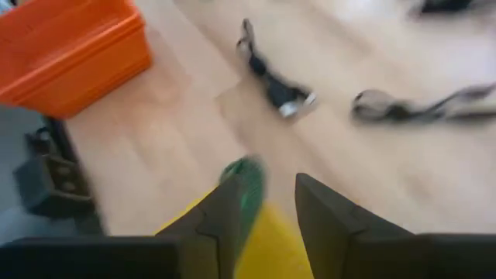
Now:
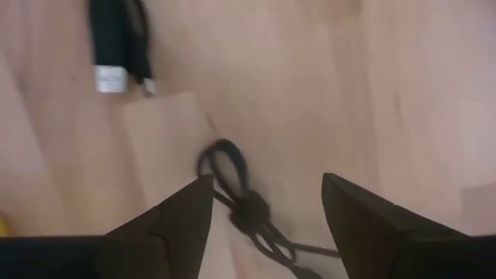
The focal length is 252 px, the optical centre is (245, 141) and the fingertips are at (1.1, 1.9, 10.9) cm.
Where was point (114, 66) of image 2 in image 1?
[290, 99]
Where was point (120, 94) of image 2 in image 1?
[294, 115]
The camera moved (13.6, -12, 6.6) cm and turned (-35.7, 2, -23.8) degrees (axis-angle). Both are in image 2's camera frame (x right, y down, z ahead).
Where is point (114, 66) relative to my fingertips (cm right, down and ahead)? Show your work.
In image 1: (290, 99)
Lens distortion: small
Without the rotation = (290, 99) rotated by (35.7, -2, 23.8) degrees = (353, -71)
Parallax in x = 353 - 114 = 239 px
Pixels from centre = 353 - 245 = 108 px
Depth = (focal length * move right - pixels from centre * move ahead) / parallax = (252 * 13.6 - 108 * 6.6) / 239 = (3427.2 - 712.8) / 239 = 2714.4 / 239 = 11.4 cm
Right of the camera = (x - centre x) * depth / focal length = (114 - 245) * 11.4 / 252 = -5.9 cm
Down from the camera = (y - centre y) * depth / focal length = (66 - 141) * 11.4 / 252 = -3.4 cm
From the fingertips = (right, down, depth) - fingertips = (-5.9, -3.4, 11.4) - (1.1, 1.9, 10.9) = (-7.0, -5.3, 0.5) cm
If I closed now, would that point be between the fingertips? no
